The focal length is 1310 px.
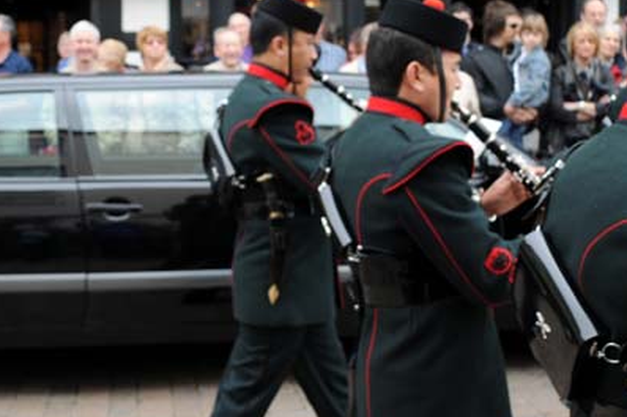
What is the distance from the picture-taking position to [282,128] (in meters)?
4.75

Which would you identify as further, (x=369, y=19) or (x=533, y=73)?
(x=369, y=19)

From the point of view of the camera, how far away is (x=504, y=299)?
345 cm

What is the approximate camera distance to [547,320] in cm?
259

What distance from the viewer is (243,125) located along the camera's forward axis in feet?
15.8

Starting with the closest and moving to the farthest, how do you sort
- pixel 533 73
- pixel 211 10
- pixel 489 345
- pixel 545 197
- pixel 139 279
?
pixel 545 197 → pixel 489 345 → pixel 139 279 → pixel 533 73 → pixel 211 10

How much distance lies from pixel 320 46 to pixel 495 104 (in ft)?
4.85

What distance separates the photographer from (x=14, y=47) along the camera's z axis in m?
12.7

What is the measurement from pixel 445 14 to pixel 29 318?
370 centimetres

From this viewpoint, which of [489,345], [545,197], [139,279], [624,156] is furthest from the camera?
[139,279]

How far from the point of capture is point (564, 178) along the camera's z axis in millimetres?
2631

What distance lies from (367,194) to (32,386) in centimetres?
406

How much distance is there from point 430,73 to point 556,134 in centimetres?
589

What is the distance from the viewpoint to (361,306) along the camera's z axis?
12.6 feet

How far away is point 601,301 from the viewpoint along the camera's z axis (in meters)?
2.46

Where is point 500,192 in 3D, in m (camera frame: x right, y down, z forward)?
(0.51, -0.04, 3.66)

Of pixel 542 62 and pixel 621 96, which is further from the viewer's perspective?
pixel 542 62

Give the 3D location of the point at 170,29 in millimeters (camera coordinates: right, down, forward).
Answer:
(-1381, -1741, 12613)

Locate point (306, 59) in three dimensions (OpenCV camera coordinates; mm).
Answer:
(-27, -565, 4947)

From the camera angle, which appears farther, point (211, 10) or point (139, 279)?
point (211, 10)

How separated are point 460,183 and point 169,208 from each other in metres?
3.50

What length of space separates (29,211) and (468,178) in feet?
12.2

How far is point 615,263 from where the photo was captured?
242 cm
